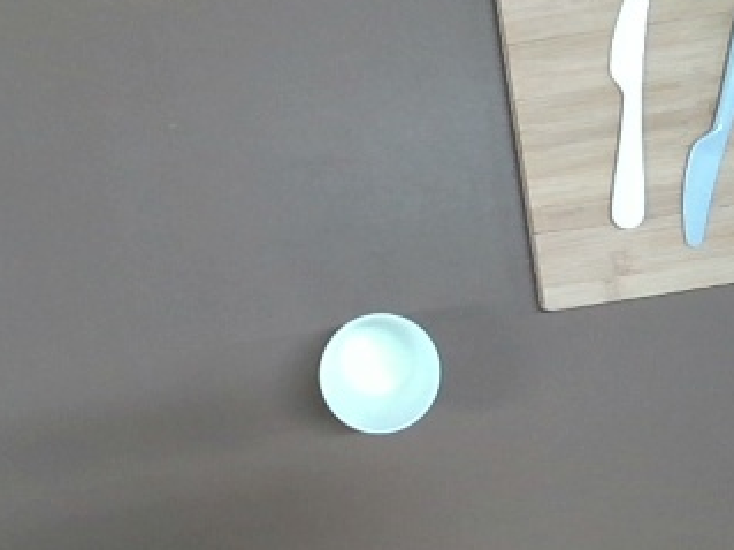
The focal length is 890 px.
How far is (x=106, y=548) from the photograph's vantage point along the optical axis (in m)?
0.641

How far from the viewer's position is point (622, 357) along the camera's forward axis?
641 millimetres

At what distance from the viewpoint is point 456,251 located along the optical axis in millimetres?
638

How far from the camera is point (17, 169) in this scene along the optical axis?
0.633m

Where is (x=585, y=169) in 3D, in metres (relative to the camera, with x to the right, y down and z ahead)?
(0.151, -0.073, 0.623)

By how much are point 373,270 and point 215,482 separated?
7.57 inches

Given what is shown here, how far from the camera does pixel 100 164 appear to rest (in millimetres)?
633

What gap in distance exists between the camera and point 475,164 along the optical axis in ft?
2.087

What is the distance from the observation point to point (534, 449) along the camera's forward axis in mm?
642

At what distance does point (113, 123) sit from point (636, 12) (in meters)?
0.370

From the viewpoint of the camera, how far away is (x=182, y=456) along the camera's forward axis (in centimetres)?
64.0

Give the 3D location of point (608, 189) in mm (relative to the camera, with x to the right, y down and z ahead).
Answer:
(167, -58, 623)

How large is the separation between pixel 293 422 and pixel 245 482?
0.186 feet

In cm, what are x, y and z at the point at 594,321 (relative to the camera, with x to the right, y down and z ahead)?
(16.3, 3.3, 64.0)

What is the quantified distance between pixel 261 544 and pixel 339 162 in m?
0.283

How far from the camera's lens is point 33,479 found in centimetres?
63.9

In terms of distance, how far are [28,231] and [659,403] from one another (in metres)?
0.470

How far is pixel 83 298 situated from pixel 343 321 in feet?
0.615
